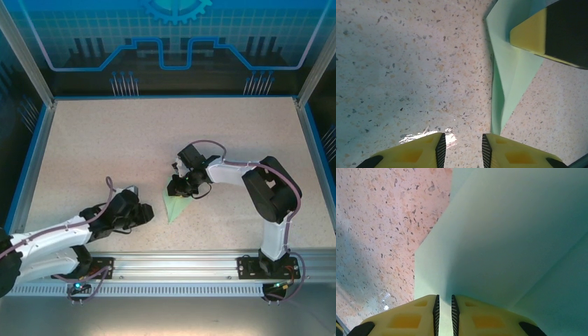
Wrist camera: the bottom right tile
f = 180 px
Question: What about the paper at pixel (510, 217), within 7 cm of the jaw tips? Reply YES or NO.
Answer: YES

